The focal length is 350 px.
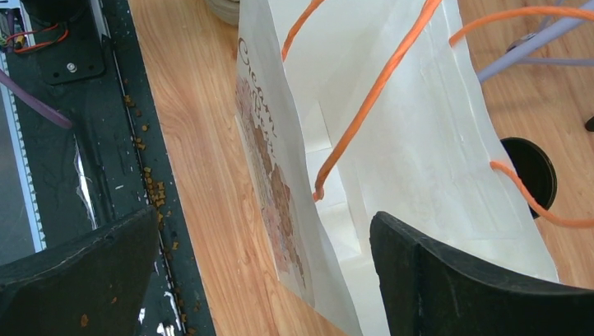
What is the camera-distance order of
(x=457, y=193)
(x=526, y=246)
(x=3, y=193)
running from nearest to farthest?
(x=526, y=246), (x=457, y=193), (x=3, y=193)

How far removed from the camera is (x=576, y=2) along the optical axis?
1.901ft

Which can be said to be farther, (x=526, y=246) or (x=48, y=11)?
(x=48, y=11)

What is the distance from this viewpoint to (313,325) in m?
0.417

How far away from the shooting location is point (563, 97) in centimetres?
54.5

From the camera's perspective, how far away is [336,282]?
176 mm

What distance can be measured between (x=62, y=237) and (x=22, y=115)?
0.149m

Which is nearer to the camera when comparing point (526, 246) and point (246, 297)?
point (526, 246)

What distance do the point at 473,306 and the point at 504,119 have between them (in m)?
0.527

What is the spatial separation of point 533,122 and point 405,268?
20.87 inches

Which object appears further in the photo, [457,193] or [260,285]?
[260,285]

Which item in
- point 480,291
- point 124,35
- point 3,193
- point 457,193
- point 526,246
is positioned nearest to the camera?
point 480,291

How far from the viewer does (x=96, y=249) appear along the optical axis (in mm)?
95

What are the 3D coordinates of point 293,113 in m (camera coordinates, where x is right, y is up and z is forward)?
(-0.002, 0.027, 0.177)

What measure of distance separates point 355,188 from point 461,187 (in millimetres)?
188

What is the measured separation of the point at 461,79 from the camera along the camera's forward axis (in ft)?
0.682

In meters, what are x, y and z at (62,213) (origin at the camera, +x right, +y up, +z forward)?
(-0.265, -0.051, 0.380)

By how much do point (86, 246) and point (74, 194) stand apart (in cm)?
35.1

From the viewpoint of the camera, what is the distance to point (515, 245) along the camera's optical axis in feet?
0.660

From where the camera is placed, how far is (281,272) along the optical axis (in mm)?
367

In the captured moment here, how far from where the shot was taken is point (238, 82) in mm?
329

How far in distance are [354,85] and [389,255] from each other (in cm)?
25.5

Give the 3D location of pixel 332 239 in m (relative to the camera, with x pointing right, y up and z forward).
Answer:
(0.044, -0.088, 0.440)
